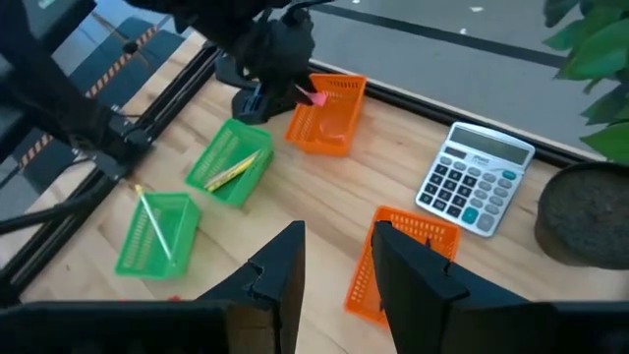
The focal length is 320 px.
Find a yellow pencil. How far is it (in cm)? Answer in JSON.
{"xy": [228, 175], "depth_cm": 60.4}
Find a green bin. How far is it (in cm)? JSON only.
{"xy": [241, 139], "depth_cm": 64.7}
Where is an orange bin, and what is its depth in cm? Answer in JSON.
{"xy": [321, 128], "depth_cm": 61.7}
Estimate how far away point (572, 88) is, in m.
1.36
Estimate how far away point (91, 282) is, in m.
0.62
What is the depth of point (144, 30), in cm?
254.3
